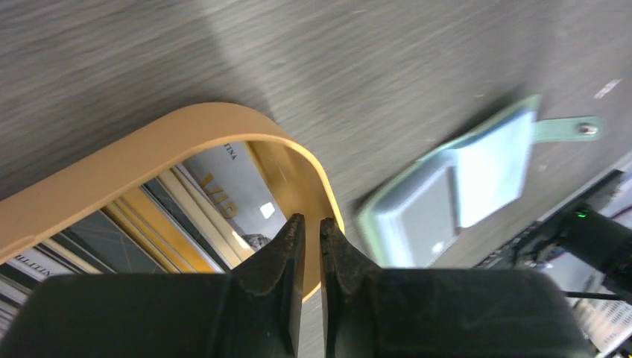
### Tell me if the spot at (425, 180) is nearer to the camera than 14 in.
Yes.

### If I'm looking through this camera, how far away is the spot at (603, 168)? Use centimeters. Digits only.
41.4

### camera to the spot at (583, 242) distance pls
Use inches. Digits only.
15.5

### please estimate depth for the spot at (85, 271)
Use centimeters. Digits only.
14.1

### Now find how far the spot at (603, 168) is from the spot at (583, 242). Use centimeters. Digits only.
10.2

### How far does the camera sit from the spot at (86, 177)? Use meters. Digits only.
0.109

